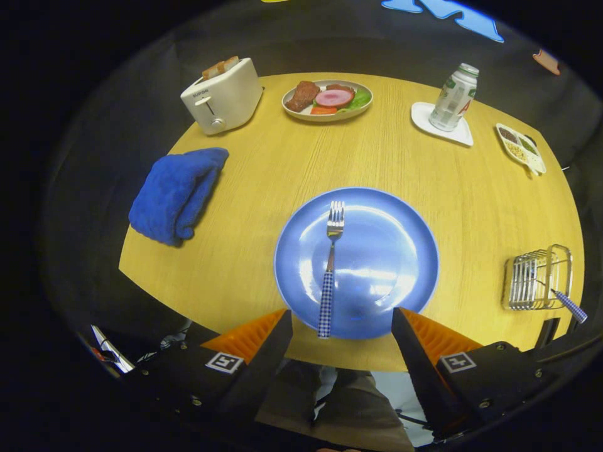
- the tabletop @ [240, 251] distance to camera: 295 mm
- point [454, 125] depth (from camera): 284 mm
- camera depth of point [228, 216]: 322 mm
- point [264, 162] depth from viewpoint: 353 mm
- point [399, 238] vs point [181, 290] closest: point [399, 238]
- line length point [454, 125] to the tabletop @ [240, 251]: 480 mm
- point [470, 309]–point [357, 191] distance: 257 mm
- depth at point [357, 191]: 266 mm
